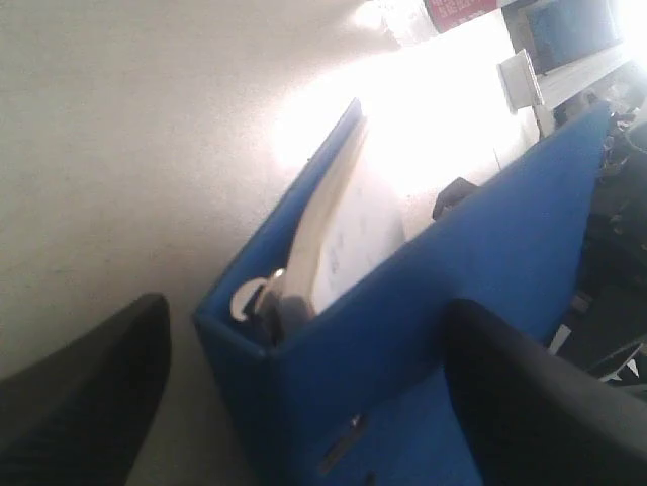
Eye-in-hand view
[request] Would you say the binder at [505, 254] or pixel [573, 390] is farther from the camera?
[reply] The farther one is the binder at [505, 254].
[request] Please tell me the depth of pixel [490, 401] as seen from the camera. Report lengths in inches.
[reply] 3.9 in or so.
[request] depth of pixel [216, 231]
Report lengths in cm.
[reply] About 17.9 cm from the camera.
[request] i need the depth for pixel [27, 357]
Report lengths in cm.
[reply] Its depth is about 11.5 cm.
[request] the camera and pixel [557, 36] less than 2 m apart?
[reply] No.
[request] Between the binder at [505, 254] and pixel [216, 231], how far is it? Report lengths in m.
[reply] Estimated: 0.097 m.
